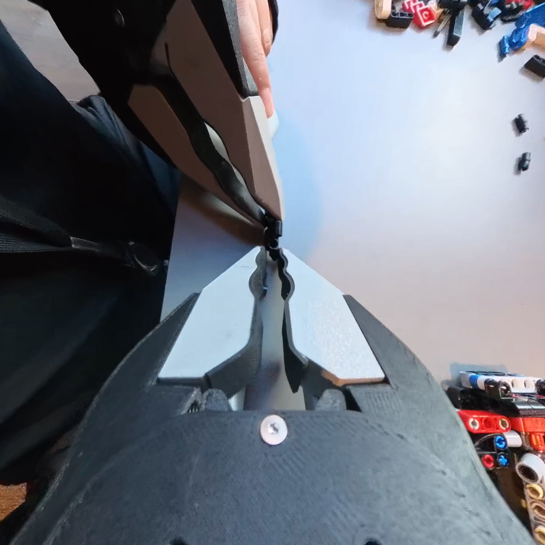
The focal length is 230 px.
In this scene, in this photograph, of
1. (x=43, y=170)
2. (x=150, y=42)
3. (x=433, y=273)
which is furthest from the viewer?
(x=433, y=273)

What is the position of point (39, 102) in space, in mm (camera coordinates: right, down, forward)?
(-136, -100, 134)

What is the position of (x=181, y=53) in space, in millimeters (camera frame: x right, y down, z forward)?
(-40, -95, 100)

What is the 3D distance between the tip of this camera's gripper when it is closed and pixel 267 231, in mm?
14

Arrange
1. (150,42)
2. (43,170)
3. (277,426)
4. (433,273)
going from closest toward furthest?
(277,426) → (150,42) → (43,170) → (433,273)

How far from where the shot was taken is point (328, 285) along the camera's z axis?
3.99 inches

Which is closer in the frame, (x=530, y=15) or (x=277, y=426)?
(x=277, y=426)

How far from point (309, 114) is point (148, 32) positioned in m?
0.124

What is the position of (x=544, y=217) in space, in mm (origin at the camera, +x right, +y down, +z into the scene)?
(217, -44, 182)

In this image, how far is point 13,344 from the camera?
115 millimetres

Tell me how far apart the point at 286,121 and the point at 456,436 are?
208mm

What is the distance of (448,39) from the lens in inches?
8.54

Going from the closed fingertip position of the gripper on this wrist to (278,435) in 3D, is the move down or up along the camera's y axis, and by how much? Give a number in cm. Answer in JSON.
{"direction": "down", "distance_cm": 5.2}

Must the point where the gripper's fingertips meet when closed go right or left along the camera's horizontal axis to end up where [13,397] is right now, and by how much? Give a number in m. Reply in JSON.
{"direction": "left", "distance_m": 0.138}

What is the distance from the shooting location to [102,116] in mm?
291

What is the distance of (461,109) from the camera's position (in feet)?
0.663

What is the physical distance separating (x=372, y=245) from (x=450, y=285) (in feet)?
0.202

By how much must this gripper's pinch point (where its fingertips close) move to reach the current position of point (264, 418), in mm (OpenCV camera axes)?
(-1, 47, -101)

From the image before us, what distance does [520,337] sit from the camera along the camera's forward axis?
0.514 ft

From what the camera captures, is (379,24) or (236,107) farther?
(379,24)

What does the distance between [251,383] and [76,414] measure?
0.143 m

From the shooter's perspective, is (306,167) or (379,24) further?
(379,24)

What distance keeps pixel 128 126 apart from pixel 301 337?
15.6 centimetres

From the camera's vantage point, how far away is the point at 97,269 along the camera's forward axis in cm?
15.1

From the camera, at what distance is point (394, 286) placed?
158 mm

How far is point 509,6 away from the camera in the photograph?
0.750ft

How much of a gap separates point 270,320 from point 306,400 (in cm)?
5.0
